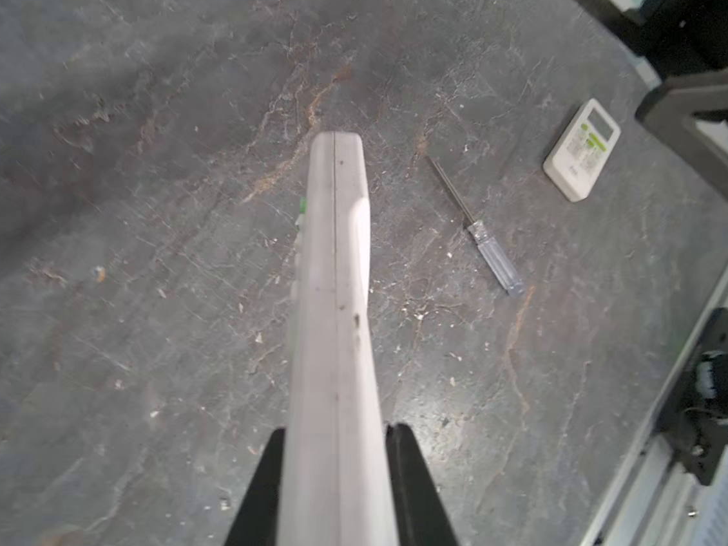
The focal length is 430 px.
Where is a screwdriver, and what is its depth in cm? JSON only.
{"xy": [487, 244], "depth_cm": 41.0}
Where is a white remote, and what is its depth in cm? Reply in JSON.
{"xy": [585, 145], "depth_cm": 49.7}
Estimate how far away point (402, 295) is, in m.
0.363
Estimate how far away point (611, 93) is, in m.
0.582
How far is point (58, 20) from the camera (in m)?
0.321
